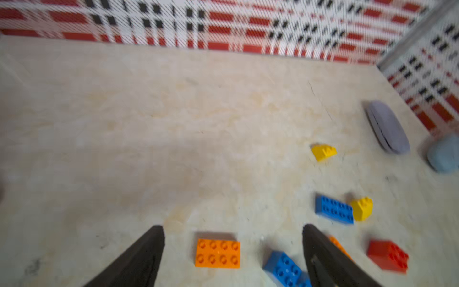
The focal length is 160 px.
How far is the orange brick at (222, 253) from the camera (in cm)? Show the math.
Actual size ≈ 6.4 cm
Endpoints: (195, 252), (240, 255)
Apparent size = sqrt((240 - 195)^2 + (255 - 252)^2) = 45 px
Distance from the camera = focal length * actual size / apparent size = 160 * 6.4 / 45 = 22.8 cm
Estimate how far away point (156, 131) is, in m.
0.318
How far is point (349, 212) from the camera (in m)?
0.298
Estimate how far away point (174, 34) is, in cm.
45.7
